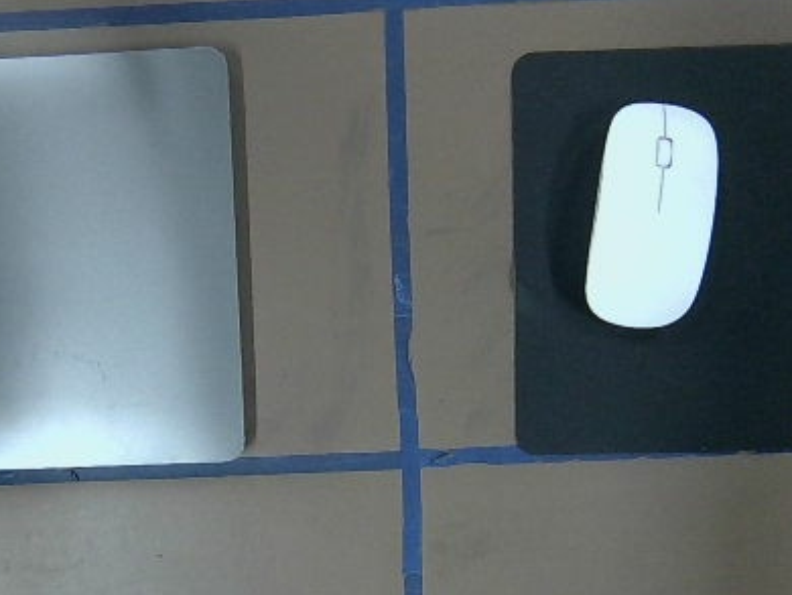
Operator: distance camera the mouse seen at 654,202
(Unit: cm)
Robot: 46.3 cm
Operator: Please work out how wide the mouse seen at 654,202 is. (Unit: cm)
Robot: 5.7 cm
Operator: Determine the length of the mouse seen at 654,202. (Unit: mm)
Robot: 112 mm
